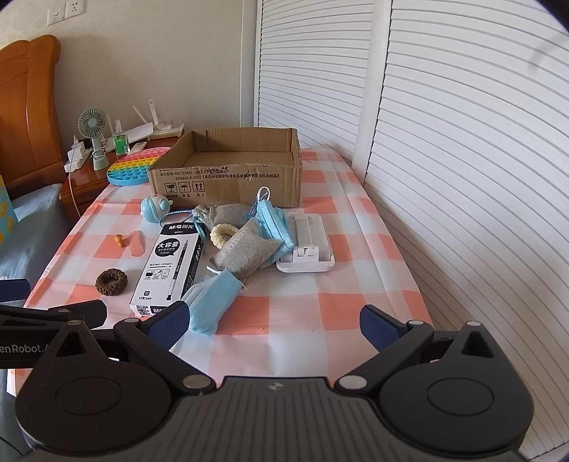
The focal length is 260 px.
The cream scrunchie near (222, 235) — depth? Reply in plain English.
=> Roughly 0.362 m from the viewpoint.
What's the camera depth reading for the worktop near (320, 283)? Reply in plain English.
=> Around 0.316 m.
what is distance of the crumpled blue face mask near (214, 301) to the camera
Reply in plain English.
=> Around 0.257 m.
please estimate depth for the point at (476, 150)
Reply in plain English.
=> About 0.299 m from the camera.
Need depth of the open cardboard box near (227, 177) from the camera. Reply in plain English.
=> It's roughly 0.402 m from the lens.
How far away does the grey sachet near (245, 252) sit from the point where this was shot? Reply in plain English.
=> Looks like 0.314 m.
The point at (290, 137) — depth? Reply in plain English.
=> Its depth is about 0.599 m.
Check whether the point at (418, 332) lies at a greater depth than the point at (355, 149).
=> No.
